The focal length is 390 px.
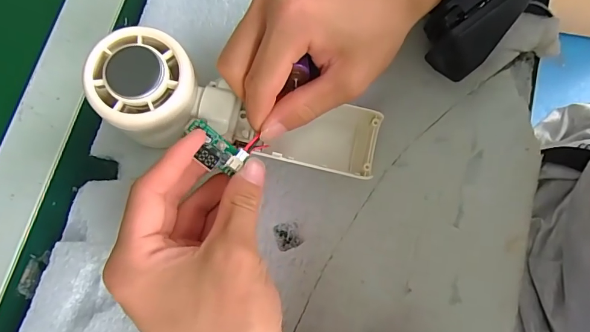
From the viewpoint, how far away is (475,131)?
26.0 centimetres

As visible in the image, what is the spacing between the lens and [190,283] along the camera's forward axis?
0.169 metres

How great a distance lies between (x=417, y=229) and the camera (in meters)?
0.246

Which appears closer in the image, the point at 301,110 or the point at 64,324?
the point at 301,110

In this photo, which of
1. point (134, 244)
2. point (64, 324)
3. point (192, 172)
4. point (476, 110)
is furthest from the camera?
point (476, 110)

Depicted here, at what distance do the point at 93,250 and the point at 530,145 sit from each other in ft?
0.931

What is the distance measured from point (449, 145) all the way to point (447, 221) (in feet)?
0.161

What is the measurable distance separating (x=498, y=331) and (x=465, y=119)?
0.132 metres

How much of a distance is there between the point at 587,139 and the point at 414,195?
9.82 inches

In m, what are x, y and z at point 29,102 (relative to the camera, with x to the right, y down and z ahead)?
(-0.182, -0.044, 0.270)

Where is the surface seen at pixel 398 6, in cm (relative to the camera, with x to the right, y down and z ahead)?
(5.6, -8.6, 21.3)

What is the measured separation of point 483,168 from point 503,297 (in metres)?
0.079

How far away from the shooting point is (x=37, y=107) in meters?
0.270

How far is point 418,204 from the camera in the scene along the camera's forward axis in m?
0.250

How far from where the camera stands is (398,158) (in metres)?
0.256

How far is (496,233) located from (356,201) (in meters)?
0.087

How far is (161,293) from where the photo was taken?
0.166m

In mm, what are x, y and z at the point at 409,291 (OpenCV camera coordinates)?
(69, 76, 238)

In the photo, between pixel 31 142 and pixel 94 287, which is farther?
pixel 31 142

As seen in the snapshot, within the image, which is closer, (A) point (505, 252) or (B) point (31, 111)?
(A) point (505, 252)

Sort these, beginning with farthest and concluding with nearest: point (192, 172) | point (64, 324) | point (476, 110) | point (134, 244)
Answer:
1. point (476, 110)
2. point (64, 324)
3. point (192, 172)
4. point (134, 244)

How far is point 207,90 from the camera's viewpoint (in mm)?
227

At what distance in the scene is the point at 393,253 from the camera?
0.797ft
